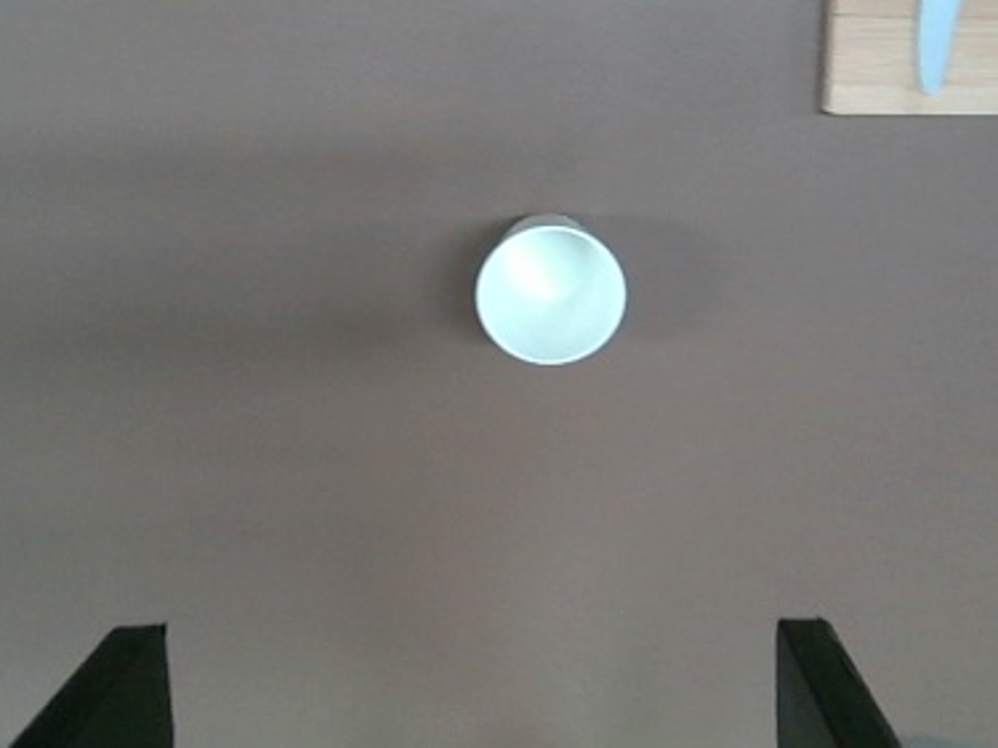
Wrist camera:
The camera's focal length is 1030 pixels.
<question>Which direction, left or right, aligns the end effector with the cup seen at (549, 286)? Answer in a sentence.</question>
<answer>With the gripper as reference, the cup seen at (549, 286) sits to the right.</answer>
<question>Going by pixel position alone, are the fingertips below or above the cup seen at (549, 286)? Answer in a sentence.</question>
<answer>In the photo, the fingertips are below the cup seen at (549, 286).</answer>
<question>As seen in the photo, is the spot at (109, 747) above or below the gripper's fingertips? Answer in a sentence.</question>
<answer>The spot at (109, 747) appears below the gripper's fingertips in the photo.</answer>
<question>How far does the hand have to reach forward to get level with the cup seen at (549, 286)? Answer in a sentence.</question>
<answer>The approach depth from the fingertips to the cup seen at (549, 286) is about 17.3 inches.</answer>
